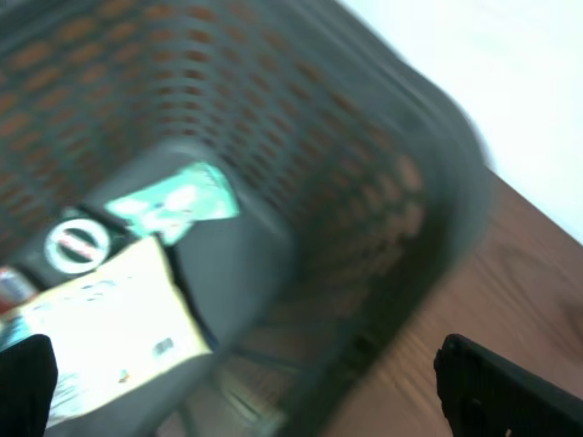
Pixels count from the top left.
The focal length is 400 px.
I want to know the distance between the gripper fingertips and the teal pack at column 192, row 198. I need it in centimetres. ~34.4 cm
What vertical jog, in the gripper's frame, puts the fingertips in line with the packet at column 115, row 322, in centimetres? down by 17.6 cm
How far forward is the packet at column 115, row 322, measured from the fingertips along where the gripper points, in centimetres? ~21.7 cm
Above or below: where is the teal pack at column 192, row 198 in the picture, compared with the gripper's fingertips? above
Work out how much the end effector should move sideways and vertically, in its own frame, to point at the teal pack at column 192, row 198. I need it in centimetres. left by 5.5 cm, down by 9.7 cm
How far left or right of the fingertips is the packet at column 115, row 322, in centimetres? left by 11.8 cm
